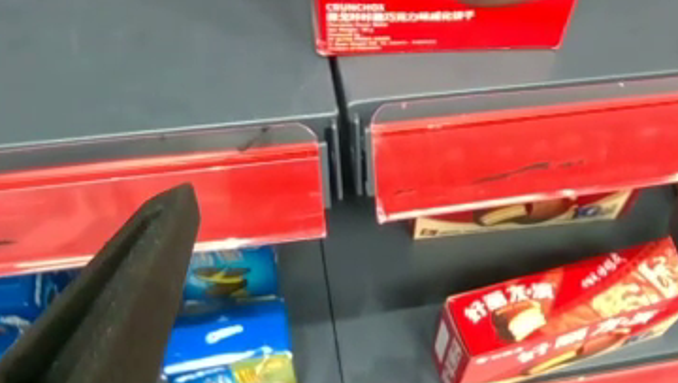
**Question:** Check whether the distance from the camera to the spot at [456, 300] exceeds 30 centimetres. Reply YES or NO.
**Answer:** YES

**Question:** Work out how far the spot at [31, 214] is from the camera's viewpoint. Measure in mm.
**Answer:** 232 millimetres.

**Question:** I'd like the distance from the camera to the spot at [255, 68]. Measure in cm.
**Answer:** 25.1 centimetres.

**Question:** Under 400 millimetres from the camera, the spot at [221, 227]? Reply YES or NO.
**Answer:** YES

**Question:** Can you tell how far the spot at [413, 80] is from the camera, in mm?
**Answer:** That's 243 millimetres.

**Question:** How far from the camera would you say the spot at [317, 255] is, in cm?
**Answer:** 69.2 centimetres or so.

